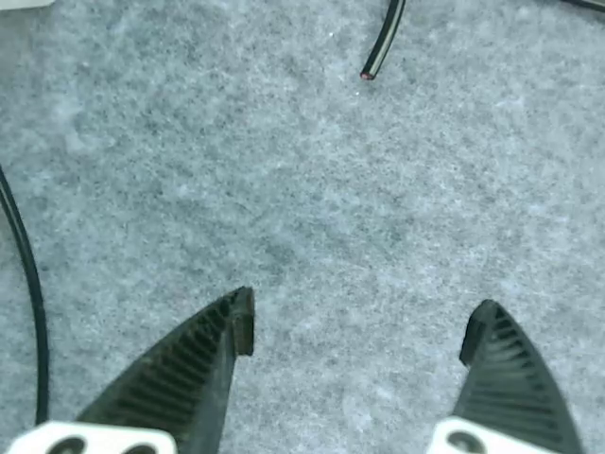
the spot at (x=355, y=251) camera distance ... 0.160 m
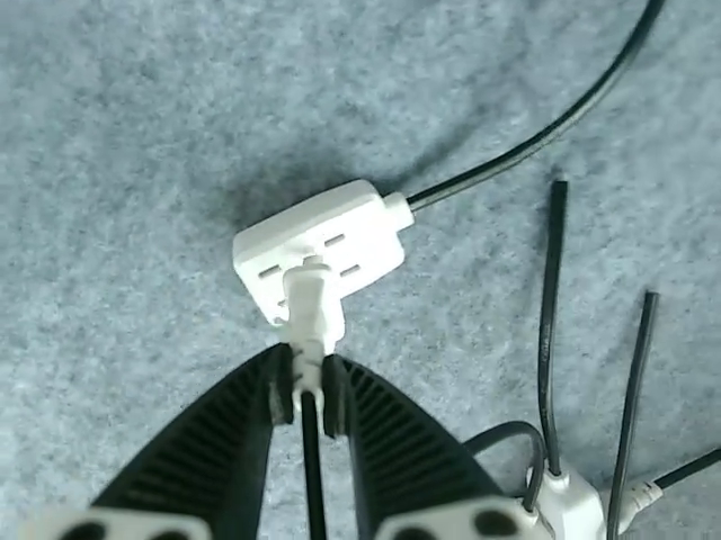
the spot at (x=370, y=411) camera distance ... 0.104 m
